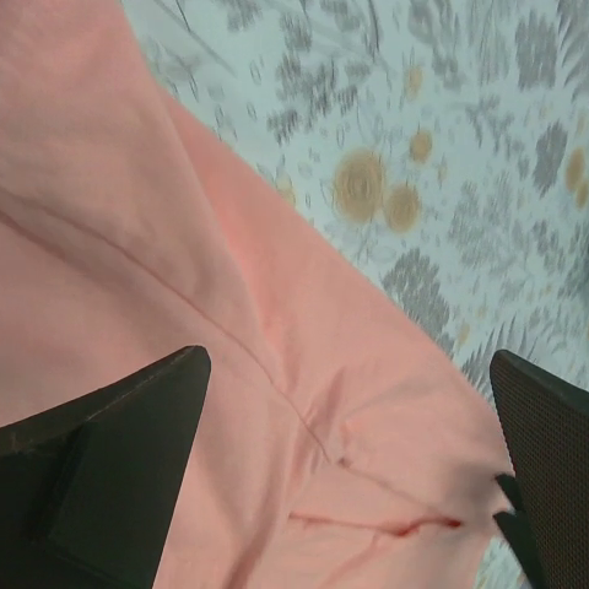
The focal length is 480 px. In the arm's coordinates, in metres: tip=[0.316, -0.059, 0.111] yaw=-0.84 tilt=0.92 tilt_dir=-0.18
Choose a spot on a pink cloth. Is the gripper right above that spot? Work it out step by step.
Pink cloth: pixel (127, 244)
Spot straight below the gripper: (210, 294)
Gap right in the image ≈ -0.029 m
Gap up in the image ≈ 0.026 m
Image right, in the arm's axes = (cos(yaw), sin(yaw)) = (cos(-0.84), sin(-0.84)) = (0.667, -0.745)
Image up, in the arm's axes = (-sin(yaw), cos(yaw)) = (0.745, 0.667)
Move = gap right × image right + gap up × image up = -0.029 × (0.667, -0.745) + 0.026 × (0.745, 0.667) = (0.000, 0.039) m
Target = tip + move = (0.316, -0.059) + (0.000, 0.039) = (0.316, -0.020) m
Distance to move = √(0.000² + 0.039²) = 0.039 m
Lined up (within 0.02 m)? 0.039 ≥ 0.02, so no
